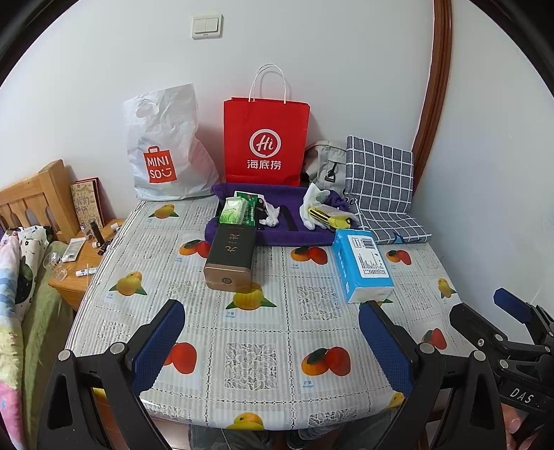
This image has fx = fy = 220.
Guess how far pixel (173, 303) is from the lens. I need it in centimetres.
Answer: 9.5
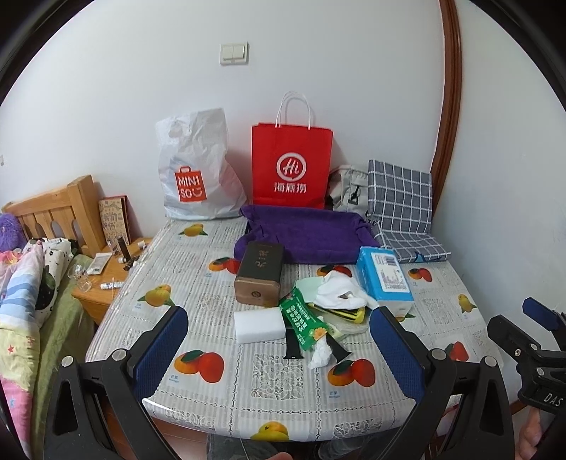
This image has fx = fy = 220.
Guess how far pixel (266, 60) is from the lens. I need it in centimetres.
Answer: 49.8
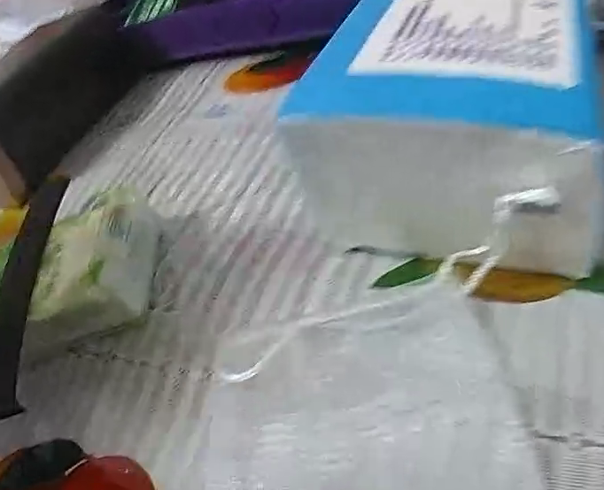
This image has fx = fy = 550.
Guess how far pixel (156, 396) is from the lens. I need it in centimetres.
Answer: 16.4
